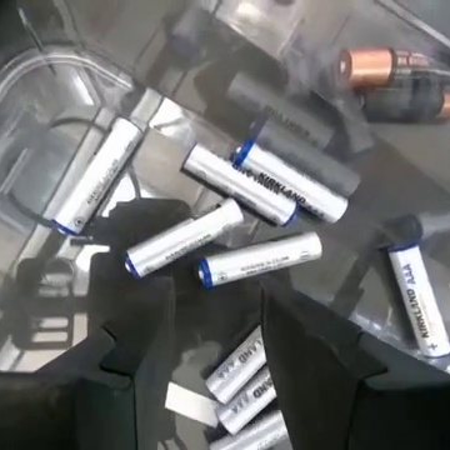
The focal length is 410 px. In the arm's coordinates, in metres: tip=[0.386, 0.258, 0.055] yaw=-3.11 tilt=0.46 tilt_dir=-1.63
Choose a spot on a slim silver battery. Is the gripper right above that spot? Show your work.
Slim silver battery: at (206, 166)
Where the gripper would land: (205, 293)
Error right in the picture ≈ 0.000 m
Error up in the picture ≈ 0.045 m
Picture right, in the arm's axes = (cos(yaw), sin(yaw)) = (cos(-3.11), sin(-3.11)) = (-1.000, -0.032)
Picture up, in the arm's axes = (-sin(yaw), cos(yaw)) = (0.032, -1.000)
Move = error right × picture right + error up × picture up = 0.000 × (-1.000, -0.032) + 0.045 × (0.032, -1.000) = (0.001, -0.045) m
Target = tip + move = (0.386, 0.258) + (0.001, -0.045) = (0.387, 0.213) m
Length of the move = √(0.001² + (-0.045)²) = 0.045 m
Lined up (within 0.02 m)? 0.045 ≥ 0.02, so no
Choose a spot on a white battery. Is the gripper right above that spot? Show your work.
White battery: at (195, 231)
Where the gripper would land: (205, 293)
Error right in the picture ≈ -0.004 m
Error up in the picture ≈ 0.022 m
Picture right, in the arm's axes = (cos(yaw), sin(yaw)) = (cos(-3.11), sin(-3.11)) = (-1.000, -0.032)
Picture up, in the arm's axes = (-sin(yaw), cos(yaw)) = (0.032, -1.000)
Move = error right × picture right + error up × picture up = -0.004 × (-1.000, -0.032) + 0.022 × (0.032, -1.000) = (0.005, -0.022) m
Target = tip + move = (0.386, 0.258) + (0.005, -0.022) = (0.391, 0.236) m
Length of the move = √(0.005² + (-0.022)²) = 0.023 m
Lined up (within 0.02 m)? 0.023 ≥ 0.02, so no
